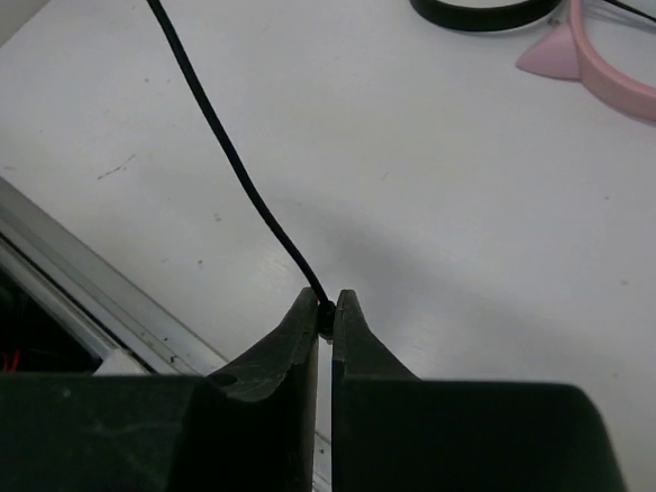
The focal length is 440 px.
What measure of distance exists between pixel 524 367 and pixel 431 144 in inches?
7.21

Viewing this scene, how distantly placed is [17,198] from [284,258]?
289 millimetres

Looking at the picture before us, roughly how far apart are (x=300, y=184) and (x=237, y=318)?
11.9 centimetres

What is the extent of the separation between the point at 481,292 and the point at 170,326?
23.6cm

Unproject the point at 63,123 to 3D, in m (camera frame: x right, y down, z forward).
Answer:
(-0.268, -0.125, 0.454)

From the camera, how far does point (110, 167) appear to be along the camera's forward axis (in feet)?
1.373

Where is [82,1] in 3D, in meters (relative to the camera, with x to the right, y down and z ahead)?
(-0.289, -0.288, 0.525)

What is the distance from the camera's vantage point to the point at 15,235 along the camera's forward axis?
1.389 feet

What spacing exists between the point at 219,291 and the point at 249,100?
0.603 ft

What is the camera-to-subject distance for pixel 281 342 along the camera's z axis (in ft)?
0.320

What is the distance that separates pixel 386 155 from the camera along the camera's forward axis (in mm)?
359

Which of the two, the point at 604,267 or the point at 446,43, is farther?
the point at 446,43

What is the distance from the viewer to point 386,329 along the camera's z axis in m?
0.307

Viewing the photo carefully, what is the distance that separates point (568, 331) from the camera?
28.0 cm

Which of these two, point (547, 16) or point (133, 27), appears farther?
point (133, 27)

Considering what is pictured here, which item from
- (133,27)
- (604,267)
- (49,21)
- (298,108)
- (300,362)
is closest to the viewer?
(300,362)

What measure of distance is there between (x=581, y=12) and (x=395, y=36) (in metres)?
0.154

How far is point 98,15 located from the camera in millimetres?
509

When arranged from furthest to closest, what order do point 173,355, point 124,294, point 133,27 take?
1. point 133,27
2. point 124,294
3. point 173,355

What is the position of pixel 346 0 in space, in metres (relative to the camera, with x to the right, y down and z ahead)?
(0.019, -0.246, 0.437)

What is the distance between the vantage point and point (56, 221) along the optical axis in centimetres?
41.0

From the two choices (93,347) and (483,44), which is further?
(483,44)

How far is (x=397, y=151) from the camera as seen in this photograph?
35.9 cm
